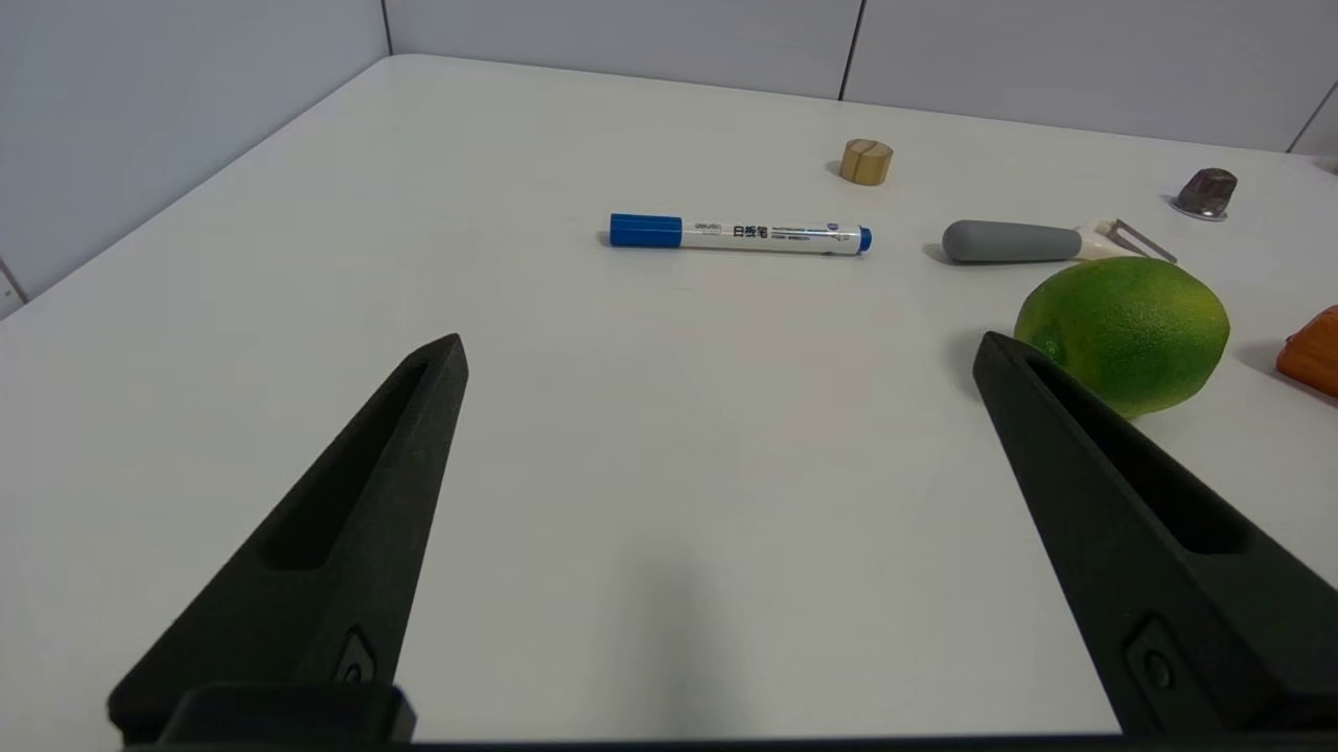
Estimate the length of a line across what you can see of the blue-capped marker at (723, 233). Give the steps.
Physical span: about 14.3 cm
Edge pixels: (609, 229), (870, 240)
Apparent span = sqrt((870 - 609)^2 + (240 - 229)^2) = 261 px
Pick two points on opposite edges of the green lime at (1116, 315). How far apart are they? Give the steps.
Physical span: about 6.7 cm
Edge pixels: (1058, 273), (1206, 381)
Apparent span = sqrt((1206 - 1058)^2 + (381 - 273)^2) = 183 px
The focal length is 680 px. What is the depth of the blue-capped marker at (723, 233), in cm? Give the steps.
Distance from the camera = focal length * physical span / apparent span = 680 * 14.3 / 261 = 37.3 cm
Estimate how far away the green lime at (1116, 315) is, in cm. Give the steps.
Distance from the camera = focal length * physical span / apparent span = 680 * 6.7 / 183 = 24.9 cm
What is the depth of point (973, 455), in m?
0.27
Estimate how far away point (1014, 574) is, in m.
0.22
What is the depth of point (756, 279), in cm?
35.1
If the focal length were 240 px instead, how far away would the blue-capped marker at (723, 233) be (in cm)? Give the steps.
Distance from the camera = focal length * physical span / apparent span = 240 * 14.3 / 261 = 13.1 cm
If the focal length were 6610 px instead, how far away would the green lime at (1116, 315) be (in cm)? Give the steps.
Distance from the camera = focal length * physical span / apparent span = 6610 * 6.7 / 183 = 242.0 cm
